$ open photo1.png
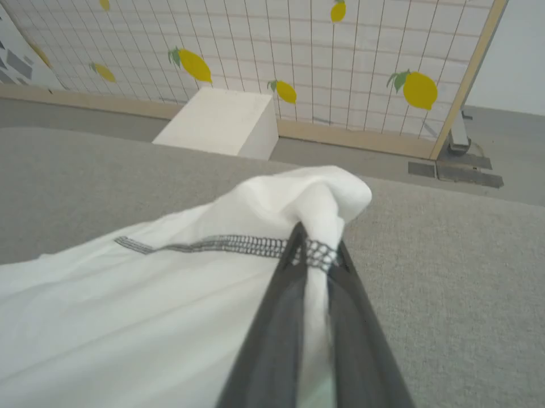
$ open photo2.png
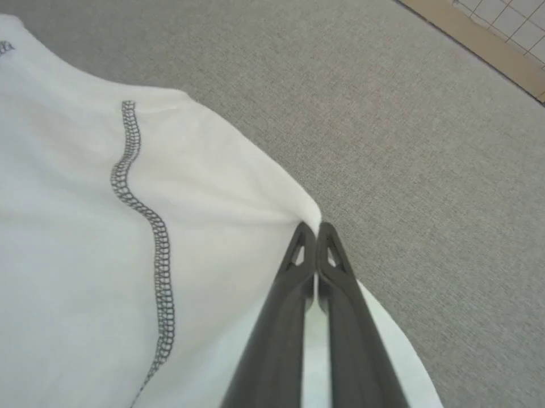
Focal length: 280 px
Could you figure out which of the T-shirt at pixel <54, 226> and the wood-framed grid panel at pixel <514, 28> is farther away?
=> the wood-framed grid panel
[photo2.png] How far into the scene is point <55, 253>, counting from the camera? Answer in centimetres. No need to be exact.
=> around 15cm
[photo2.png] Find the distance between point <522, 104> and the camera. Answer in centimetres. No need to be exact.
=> around 18cm
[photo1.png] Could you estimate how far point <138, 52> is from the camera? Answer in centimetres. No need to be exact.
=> around 81cm
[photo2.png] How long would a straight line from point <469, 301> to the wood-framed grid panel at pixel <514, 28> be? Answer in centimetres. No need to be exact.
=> around 69cm
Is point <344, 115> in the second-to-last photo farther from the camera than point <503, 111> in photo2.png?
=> yes
